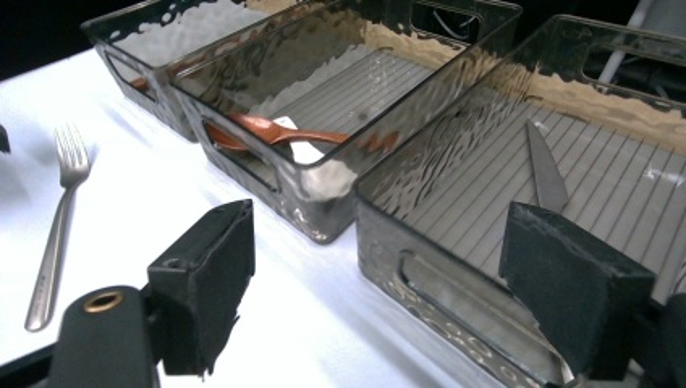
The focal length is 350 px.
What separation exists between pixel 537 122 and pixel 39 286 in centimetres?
40.5

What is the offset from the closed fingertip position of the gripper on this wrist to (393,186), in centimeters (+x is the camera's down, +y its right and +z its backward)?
(-1.1, 2.1, -9.4)

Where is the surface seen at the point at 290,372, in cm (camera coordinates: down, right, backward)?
(9.7, -2.8, -18.9)

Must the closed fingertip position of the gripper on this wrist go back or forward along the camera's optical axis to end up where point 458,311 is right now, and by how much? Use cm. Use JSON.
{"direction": "forward", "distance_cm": 4.8}

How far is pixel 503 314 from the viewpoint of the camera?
0.137 metres

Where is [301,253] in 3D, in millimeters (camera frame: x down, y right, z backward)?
(40, -28, -239)

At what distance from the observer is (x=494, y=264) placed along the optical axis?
0.223 metres

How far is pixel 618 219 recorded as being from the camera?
0.240m

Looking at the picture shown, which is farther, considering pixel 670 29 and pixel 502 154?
pixel 670 29

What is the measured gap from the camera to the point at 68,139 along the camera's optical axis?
1.104 feet

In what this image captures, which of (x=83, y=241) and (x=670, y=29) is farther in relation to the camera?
(x=670, y=29)

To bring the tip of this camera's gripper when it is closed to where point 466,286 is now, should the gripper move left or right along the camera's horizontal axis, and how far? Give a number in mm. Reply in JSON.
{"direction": "right", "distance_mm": 42}

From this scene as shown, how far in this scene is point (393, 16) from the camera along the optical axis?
39.2 cm

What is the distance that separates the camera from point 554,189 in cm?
25.9

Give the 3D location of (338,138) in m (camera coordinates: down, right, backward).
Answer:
(-0.046, -0.003, -0.292)

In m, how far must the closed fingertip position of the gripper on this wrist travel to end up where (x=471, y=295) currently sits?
0.066

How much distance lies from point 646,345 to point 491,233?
18.3 centimetres

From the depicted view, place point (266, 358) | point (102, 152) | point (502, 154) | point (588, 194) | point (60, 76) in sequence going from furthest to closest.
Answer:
point (60, 76), point (102, 152), point (502, 154), point (588, 194), point (266, 358)

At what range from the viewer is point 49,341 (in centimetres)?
21.2

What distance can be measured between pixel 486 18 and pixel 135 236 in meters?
0.356

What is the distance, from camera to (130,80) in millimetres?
351

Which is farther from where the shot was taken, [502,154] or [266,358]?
[502,154]

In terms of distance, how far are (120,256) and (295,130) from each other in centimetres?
16.1

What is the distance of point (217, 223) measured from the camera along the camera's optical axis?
80 mm

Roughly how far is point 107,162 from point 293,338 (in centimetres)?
24.9

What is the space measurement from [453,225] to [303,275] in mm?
108

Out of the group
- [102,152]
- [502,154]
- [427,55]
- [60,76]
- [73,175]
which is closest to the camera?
[502,154]
